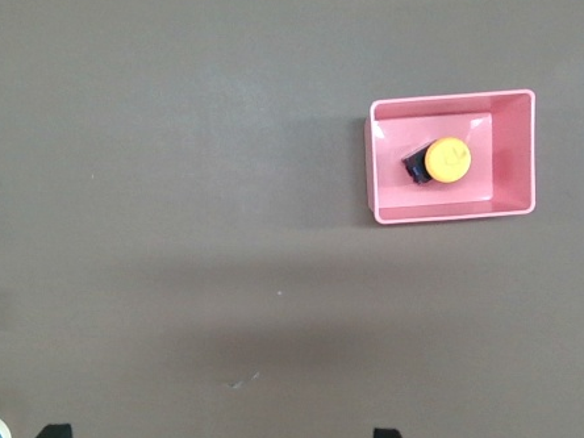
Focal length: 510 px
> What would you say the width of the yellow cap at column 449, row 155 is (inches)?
Around 1.5 inches, I'd say.
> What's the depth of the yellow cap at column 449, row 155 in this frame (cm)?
About 43.8 centimeters from the camera.
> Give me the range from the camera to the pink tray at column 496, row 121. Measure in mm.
About 502 millimeters.
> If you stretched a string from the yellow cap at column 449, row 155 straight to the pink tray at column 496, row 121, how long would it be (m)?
The distance is about 0.107 meters.
